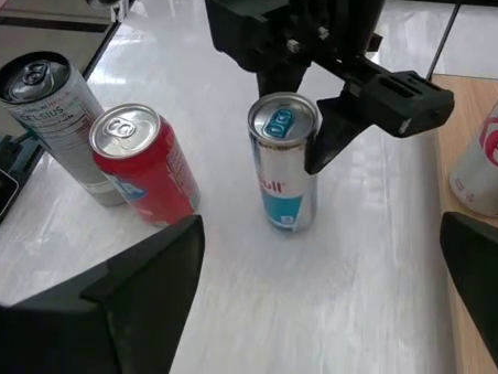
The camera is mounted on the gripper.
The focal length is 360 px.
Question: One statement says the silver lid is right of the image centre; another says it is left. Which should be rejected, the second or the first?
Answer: the first

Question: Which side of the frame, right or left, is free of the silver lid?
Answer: right

